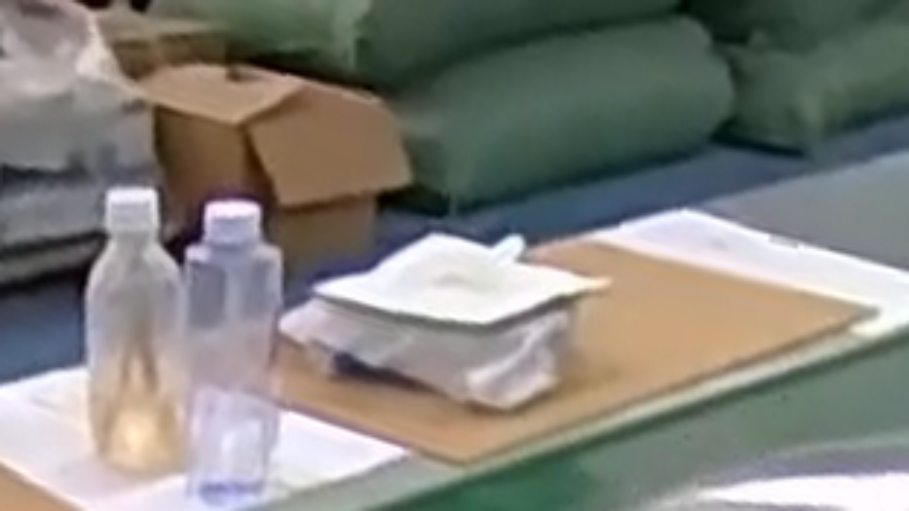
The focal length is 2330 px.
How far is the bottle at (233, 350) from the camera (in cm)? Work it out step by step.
Edges: (233, 199), (233, 502)
Actual size: about 18.7 cm
Apparent size = 502 - 199 = 303 px
Distance = focal length * actual size / apparent size = 2330 * 18.7 / 303 = 143.8 cm
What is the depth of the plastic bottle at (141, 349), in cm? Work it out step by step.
Edges: (135, 184), (135, 478)
Actual size: about 18.7 cm
Apparent size = 478 - 184 = 294 px
Distance = focal length * actual size / apparent size = 2330 * 18.7 / 294 = 148.2 cm
